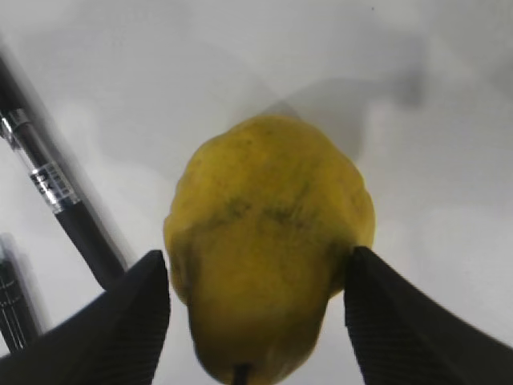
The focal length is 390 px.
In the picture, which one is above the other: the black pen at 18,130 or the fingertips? In the picture, the black pen at 18,130 is above the fingertips.
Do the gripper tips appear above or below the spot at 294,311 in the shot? The gripper tips appear above the spot at 294,311 in the shot.
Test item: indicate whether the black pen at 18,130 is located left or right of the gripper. Left.
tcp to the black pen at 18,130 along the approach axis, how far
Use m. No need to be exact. 0.05 meters or so.
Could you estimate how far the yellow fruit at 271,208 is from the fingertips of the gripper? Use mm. 26 millimeters, roughly.
